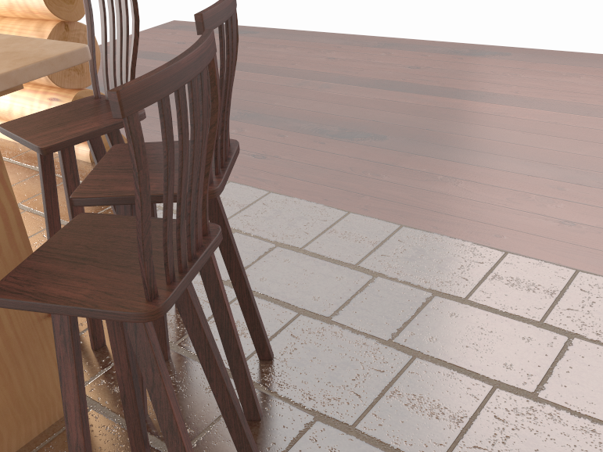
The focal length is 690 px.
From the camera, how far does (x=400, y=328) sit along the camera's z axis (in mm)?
2646

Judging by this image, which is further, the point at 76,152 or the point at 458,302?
the point at 76,152

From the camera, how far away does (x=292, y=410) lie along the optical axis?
2.31 metres

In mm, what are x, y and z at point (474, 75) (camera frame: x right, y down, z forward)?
(1293, -1127, 5243)

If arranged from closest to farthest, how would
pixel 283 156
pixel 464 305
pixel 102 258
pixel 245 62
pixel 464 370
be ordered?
pixel 102 258
pixel 464 370
pixel 464 305
pixel 283 156
pixel 245 62

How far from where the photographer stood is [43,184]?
2613 millimetres

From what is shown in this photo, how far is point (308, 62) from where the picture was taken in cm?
596

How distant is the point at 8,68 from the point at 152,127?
131 inches

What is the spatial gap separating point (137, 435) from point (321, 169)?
7.27 ft

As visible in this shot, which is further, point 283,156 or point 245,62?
point 245,62

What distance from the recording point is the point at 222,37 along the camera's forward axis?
174 centimetres

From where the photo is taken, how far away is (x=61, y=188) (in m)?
4.09

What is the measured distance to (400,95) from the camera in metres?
5.01

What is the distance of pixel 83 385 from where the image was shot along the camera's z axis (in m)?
1.69

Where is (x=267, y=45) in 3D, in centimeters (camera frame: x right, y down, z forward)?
(-32, -171, 661)

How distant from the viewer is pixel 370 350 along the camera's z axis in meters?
2.54

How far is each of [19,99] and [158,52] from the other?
2518 millimetres

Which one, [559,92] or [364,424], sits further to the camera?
[559,92]

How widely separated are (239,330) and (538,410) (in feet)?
3.70

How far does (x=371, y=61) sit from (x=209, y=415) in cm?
414

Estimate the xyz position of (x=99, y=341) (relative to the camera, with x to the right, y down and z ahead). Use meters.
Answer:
(-0.79, 0.45, 2.69)

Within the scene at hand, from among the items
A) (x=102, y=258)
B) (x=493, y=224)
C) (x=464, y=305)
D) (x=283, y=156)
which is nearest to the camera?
(x=102, y=258)

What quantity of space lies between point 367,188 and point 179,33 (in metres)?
4.48
